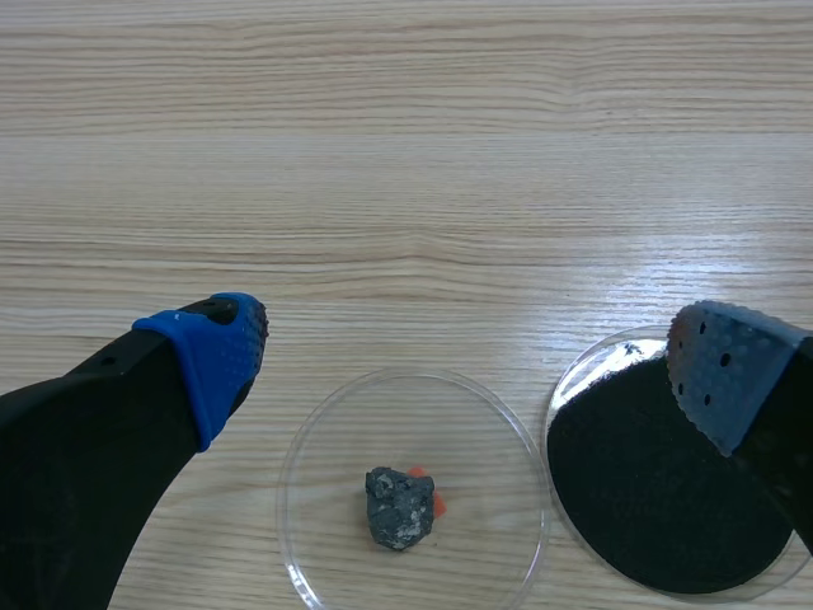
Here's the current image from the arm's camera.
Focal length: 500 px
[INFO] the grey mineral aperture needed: 2.2 centimetres.
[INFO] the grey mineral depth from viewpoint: 15.8 centimetres.
